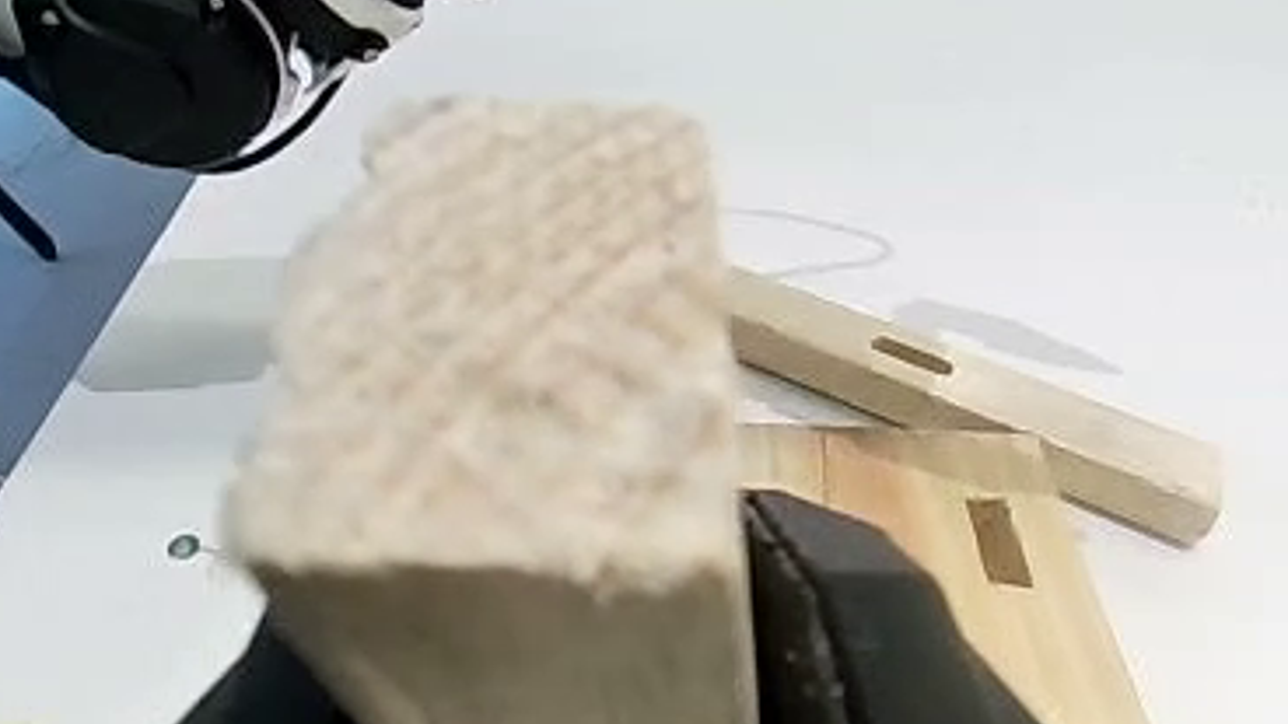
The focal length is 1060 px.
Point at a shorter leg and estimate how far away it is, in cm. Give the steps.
Position in the image: (537, 606)
Opposite edges: (292, 641), (750, 611)
Size in pixels = √((750 − 292)² + (641 − 611)²) = 459 px
Real size ≈ 2.5 cm
Distance = focal length × real size ÷ size in pixels = 1060 × 2.5 ÷ 459 = 5.8 cm
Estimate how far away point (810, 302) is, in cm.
38.1
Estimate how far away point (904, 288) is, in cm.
44.0
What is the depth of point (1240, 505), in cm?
36.2
